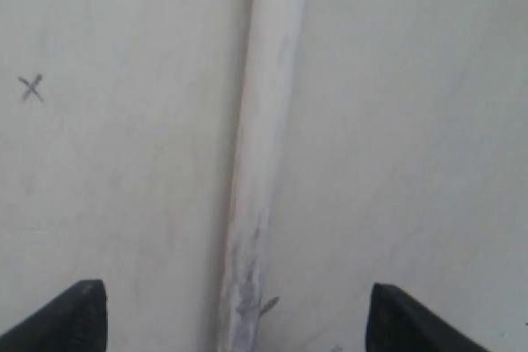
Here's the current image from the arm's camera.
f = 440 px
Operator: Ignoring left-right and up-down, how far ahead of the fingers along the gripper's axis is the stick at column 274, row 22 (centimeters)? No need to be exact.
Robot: Measured along the approach axis, the fingertips are short of the stick at column 274, row 22 by 3 cm.
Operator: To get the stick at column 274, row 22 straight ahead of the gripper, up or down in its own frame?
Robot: For pointing at the stick at column 274, row 22, the required vertical shift in the gripper's own frame is up.
